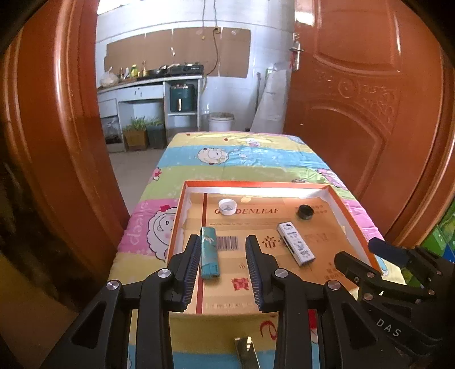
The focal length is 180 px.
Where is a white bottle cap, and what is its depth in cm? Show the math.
Position in the image: (227, 206)
Opposite edges: (218, 207), (237, 207)
Size in the image = 237 - 218 = 19 px
True size: about 3.1 cm
Depth = focal length * true size / size in the image = 180 * 3.1 / 19 = 29.4 cm
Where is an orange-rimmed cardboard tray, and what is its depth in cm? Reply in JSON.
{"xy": [342, 214], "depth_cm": 27.9}
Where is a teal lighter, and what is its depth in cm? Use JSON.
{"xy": [209, 253], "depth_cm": 21.5}
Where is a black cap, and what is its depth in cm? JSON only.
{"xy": [306, 212], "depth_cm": 29.0}
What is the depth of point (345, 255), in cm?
12.3
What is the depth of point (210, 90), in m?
1.780
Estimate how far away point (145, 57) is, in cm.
142.9
